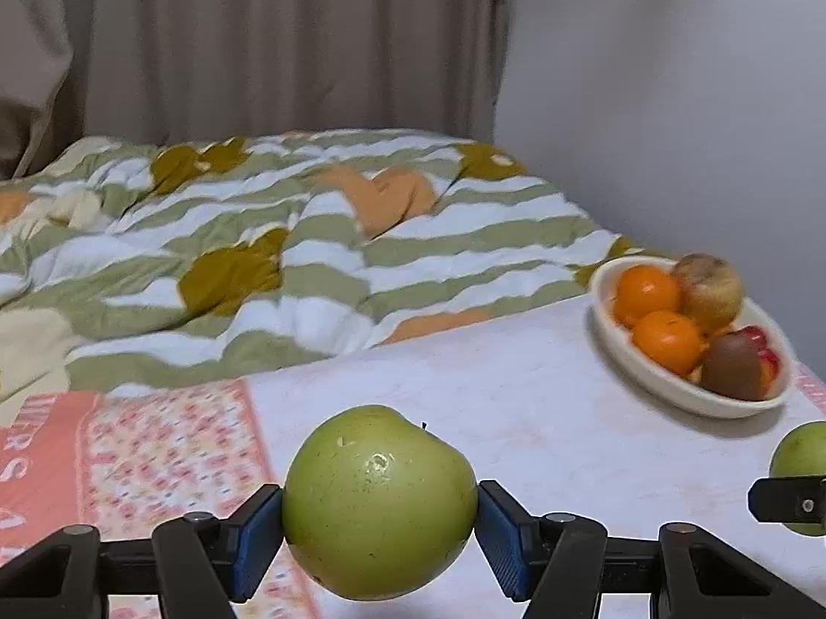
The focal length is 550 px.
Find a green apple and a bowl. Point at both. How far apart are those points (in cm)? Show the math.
Green apple: at (380, 502), depth ≈ 12.4 cm
Bowl: at (663, 380), depth ≈ 34.7 cm
Difference in the image plane ≈ 19.6 cm
Depth difference = 34.7 − 12.4 = 22.3 cm
Total distance = √(difference in the image plane² + depth difference²) = √(19.6² + 22.3²) = 29.7 cm
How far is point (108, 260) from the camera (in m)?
0.747
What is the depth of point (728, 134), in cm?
78.3
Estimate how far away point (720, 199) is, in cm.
85.0
